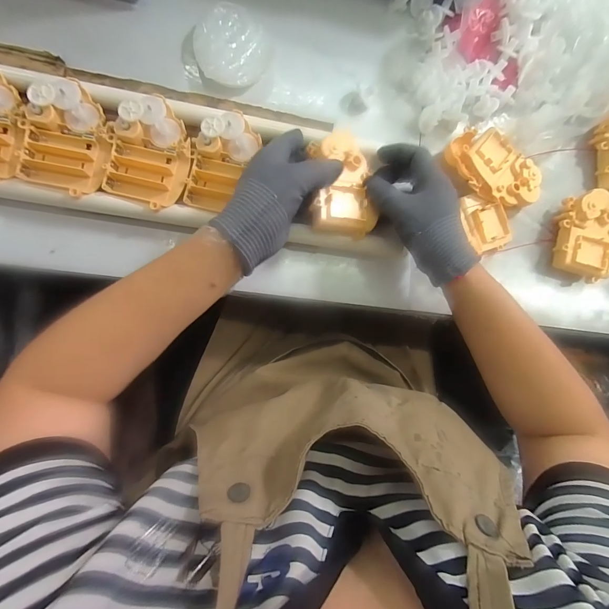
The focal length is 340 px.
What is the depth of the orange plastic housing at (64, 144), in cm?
30.7
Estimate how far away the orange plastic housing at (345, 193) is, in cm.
33.2
